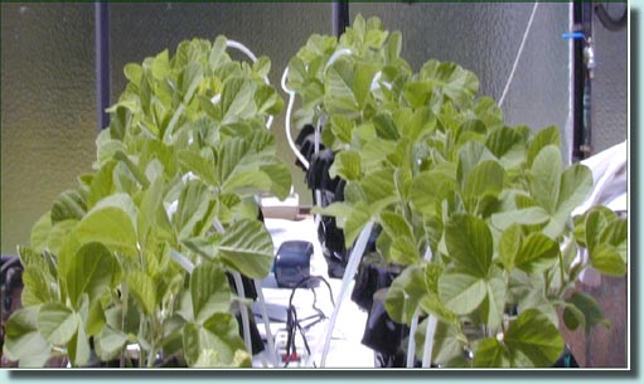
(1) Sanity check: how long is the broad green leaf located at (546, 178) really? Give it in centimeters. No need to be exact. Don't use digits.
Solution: Nine centimetres.
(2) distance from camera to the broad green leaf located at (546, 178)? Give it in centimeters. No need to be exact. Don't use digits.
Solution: One hundred seventy-two centimetres.
